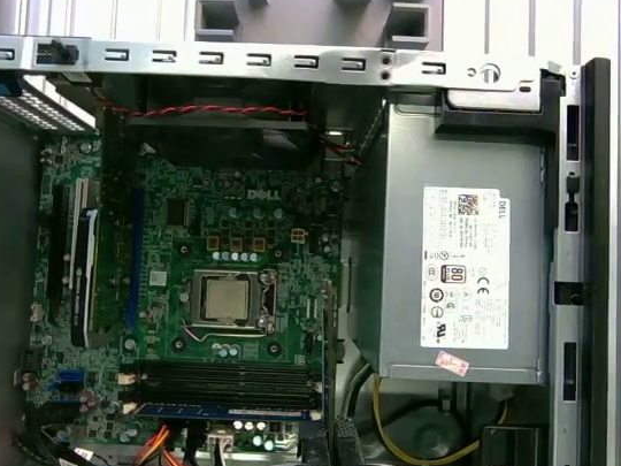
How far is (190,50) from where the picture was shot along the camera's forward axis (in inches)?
8.27

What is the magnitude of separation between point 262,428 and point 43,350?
18.2cm

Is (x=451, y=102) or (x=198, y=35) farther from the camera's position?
(x=198, y=35)

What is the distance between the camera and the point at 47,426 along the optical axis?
0.317m

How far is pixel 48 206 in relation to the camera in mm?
358

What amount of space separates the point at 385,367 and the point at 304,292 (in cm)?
14.9

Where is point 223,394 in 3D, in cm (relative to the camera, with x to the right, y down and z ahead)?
(-6.7, 12.4, 34.6)

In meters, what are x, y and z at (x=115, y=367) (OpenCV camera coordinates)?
(-0.153, 0.106, 0.349)

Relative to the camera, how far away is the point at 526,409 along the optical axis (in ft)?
0.816

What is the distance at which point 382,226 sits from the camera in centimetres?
23.3

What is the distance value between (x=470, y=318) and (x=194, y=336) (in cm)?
21.8

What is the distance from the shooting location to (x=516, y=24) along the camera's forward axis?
39.3 centimetres

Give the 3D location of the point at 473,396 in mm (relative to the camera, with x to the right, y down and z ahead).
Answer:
(129, 129, 359)

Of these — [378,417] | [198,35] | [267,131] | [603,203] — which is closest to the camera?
[603,203]

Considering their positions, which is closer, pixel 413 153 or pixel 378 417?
pixel 413 153

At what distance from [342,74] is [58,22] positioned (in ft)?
0.985

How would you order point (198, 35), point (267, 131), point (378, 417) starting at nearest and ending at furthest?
point (267, 131) < point (378, 417) < point (198, 35)

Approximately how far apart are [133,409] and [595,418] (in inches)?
11.40

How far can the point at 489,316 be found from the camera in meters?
0.220

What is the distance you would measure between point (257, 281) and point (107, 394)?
147 mm

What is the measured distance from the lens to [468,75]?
0.215 metres

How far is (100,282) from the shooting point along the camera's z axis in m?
0.294

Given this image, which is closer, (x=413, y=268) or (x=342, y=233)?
(x=413, y=268)
